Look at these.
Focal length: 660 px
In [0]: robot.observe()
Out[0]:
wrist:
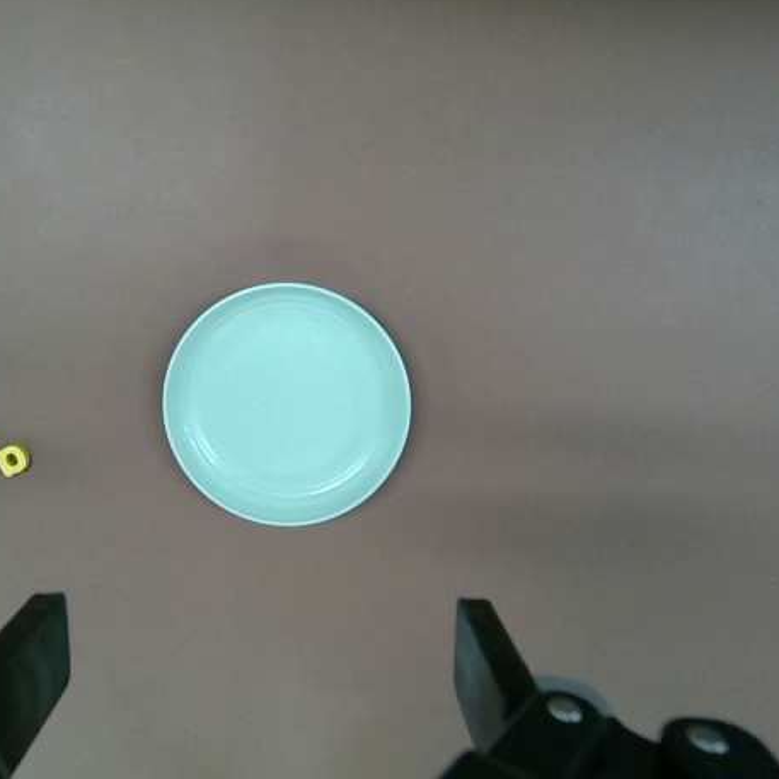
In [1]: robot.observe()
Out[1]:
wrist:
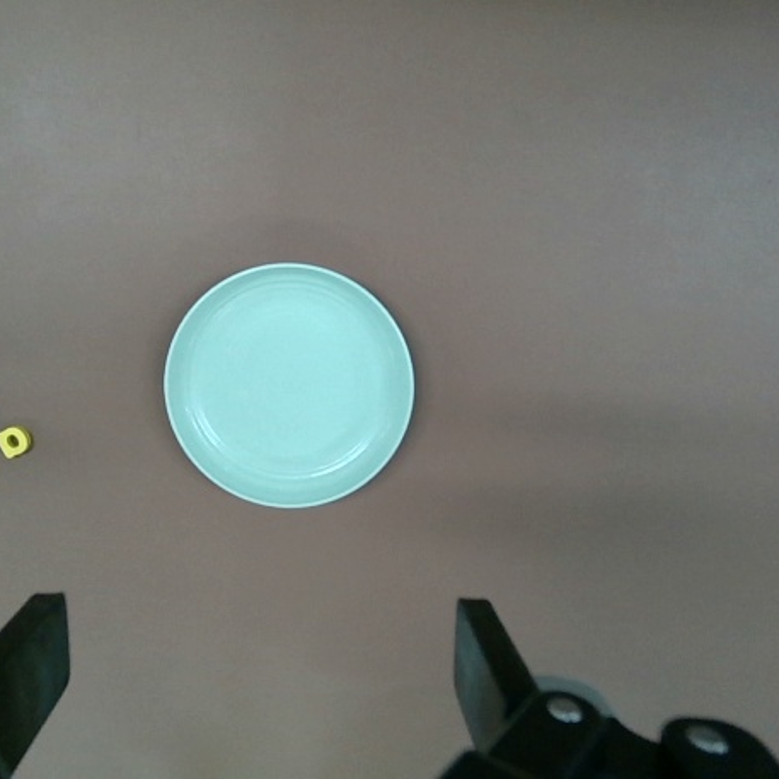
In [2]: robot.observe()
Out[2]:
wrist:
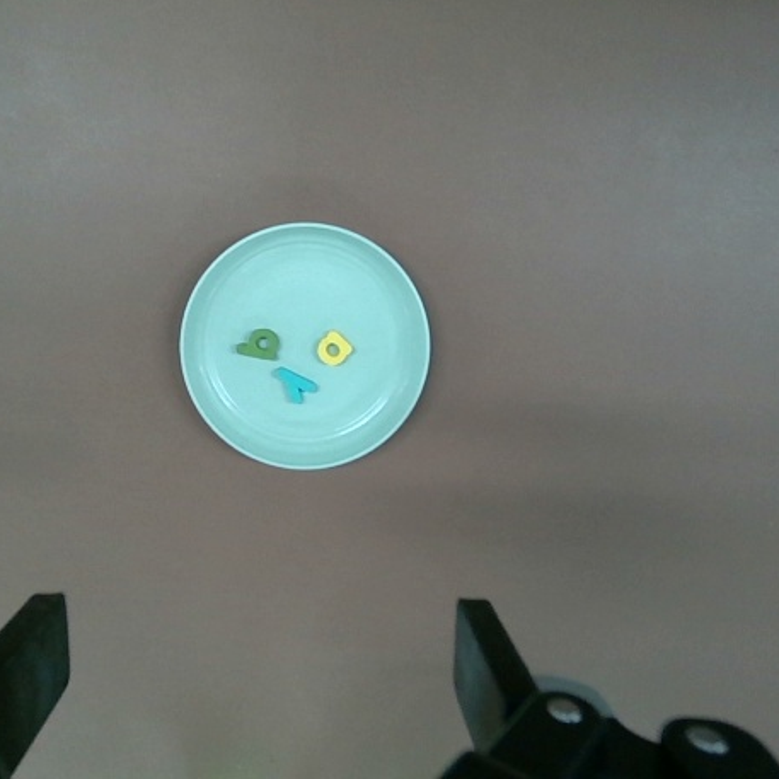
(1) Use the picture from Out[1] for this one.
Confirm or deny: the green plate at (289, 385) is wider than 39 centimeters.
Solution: No
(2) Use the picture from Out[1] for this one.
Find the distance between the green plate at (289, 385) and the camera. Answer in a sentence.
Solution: It's 54.6 centimeters away.
